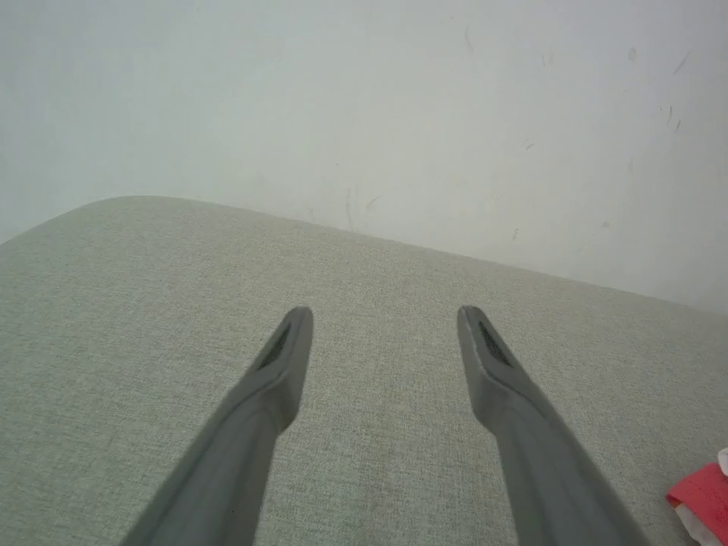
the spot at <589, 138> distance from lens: 0.481 m.
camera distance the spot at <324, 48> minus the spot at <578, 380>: 0.221 m.
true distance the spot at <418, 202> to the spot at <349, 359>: 0.367 m.
